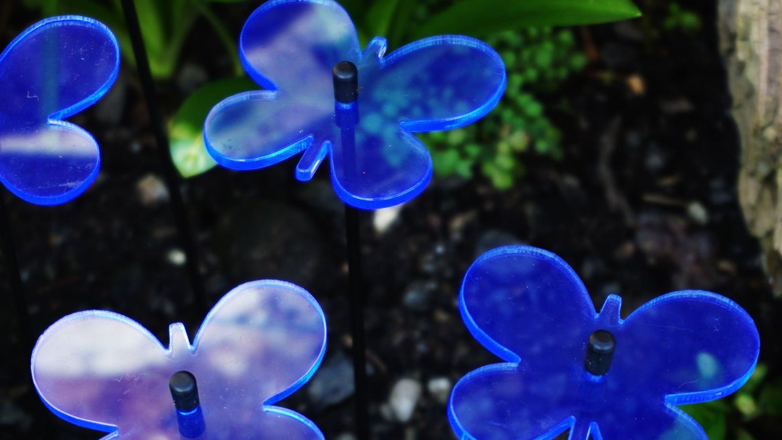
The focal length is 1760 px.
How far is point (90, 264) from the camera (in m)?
0.689
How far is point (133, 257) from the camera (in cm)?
69.0
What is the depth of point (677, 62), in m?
0.730
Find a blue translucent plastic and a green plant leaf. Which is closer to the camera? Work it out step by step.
Blue translucent plastic: at (581, 400), depth ~ 47.2 cm
Green plant leaf: at (529, 8), depth ~ 62.6 cm
Comparison: 47.2 < 62.6
Closer to the camera: blue translucent plastic
